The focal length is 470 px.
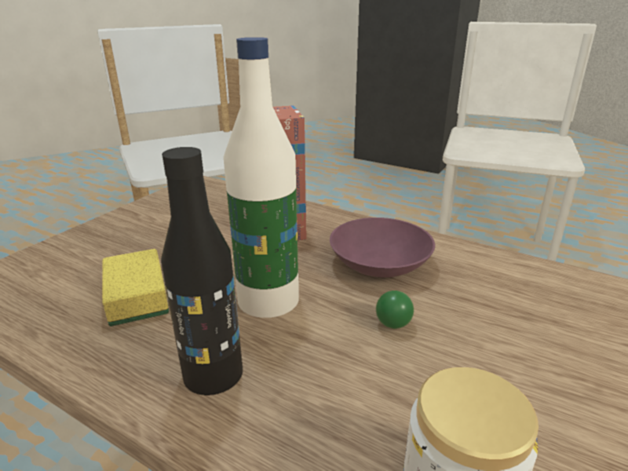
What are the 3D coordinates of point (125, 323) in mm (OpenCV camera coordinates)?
(-218, 101, 547)

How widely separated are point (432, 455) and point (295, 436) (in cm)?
14.4

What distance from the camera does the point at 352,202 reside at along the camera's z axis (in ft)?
7.827

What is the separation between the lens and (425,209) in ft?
7.592

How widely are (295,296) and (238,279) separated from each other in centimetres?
7.2

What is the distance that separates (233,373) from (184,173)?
20.4 cm

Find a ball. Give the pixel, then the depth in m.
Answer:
(395, 309), 0.512 m

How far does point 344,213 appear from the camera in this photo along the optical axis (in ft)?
2.651

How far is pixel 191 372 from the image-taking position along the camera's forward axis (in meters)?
0.441

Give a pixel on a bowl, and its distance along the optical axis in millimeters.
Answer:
[381, 246], 694 millimeters

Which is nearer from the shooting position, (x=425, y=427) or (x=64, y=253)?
(x=425, y=427)

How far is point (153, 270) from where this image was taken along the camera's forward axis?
582mm

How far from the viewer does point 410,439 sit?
1.080 ft

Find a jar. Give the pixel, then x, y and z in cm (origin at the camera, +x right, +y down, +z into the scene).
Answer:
(471, 425), at (10.1, 12.2, 30.4)

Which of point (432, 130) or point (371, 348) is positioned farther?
point (432, 130)

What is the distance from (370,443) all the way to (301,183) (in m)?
0.380

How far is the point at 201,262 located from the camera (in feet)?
1.270

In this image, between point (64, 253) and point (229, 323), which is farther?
point (64, 253)

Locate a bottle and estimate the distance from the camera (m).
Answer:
[261,193], 0.482 m

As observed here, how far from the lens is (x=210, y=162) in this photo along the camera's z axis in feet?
5.103

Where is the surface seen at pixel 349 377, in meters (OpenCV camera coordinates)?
(0.036, 0.142, 0.470)
